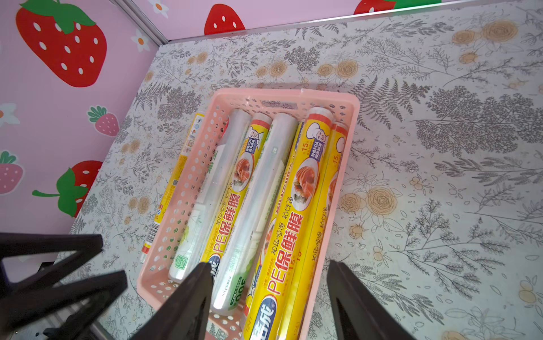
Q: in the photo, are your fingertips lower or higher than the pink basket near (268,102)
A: lower
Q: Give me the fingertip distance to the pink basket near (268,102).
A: 27.5cm
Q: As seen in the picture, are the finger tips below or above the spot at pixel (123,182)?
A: below
